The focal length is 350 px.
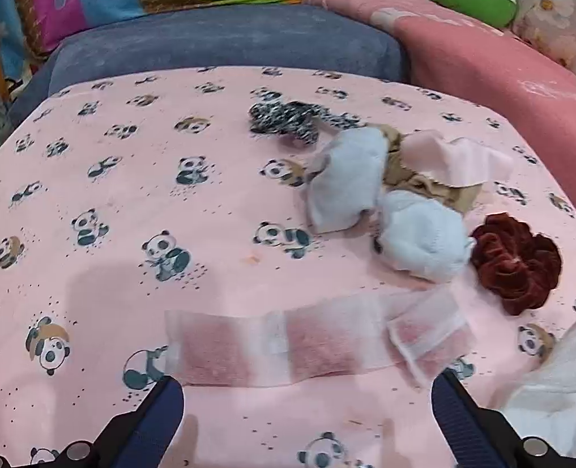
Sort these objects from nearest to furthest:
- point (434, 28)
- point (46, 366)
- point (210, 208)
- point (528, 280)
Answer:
1. point (46, 366)
2. point (528, 280)
3. point (210, 208)
4. point (434, 28)

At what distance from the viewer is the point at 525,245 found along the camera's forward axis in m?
0.208

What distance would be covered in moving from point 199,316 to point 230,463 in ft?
0.256

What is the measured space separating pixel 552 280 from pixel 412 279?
0.103m

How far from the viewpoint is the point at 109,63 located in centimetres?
45.5

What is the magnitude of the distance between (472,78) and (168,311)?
1.996 feet

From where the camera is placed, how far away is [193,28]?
610 millimetres

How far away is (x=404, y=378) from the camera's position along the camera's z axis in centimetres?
15.9

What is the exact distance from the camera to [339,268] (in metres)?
0.204

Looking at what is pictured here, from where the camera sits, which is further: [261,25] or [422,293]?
[261,25]

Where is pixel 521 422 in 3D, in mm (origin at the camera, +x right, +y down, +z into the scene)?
(120, 94, 130)

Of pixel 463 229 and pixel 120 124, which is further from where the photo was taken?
pixel 120 124

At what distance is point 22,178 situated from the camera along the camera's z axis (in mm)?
261

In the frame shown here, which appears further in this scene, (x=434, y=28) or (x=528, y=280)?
(x=434, y=28)

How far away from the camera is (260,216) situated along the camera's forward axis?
9.02 inches

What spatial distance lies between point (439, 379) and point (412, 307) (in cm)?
7.4

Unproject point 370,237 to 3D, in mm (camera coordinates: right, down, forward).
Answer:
(53, 2, 223)

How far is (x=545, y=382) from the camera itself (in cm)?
12.6

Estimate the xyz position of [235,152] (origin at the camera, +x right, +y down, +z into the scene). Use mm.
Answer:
(-43, -67, 278)

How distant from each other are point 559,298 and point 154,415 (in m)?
0.268

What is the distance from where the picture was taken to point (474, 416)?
7.5cm

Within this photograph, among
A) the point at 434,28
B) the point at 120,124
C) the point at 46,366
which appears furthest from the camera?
the point at 434,28

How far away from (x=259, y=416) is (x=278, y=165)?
0.605 ft
